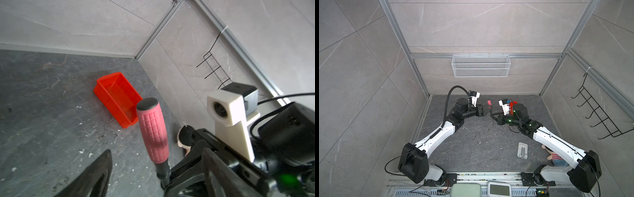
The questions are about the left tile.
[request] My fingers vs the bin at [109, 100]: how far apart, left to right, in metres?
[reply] Roughly 0.166 metres left for the bin at [109, 100].
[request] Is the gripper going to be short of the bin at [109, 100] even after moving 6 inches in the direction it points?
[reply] Yes.
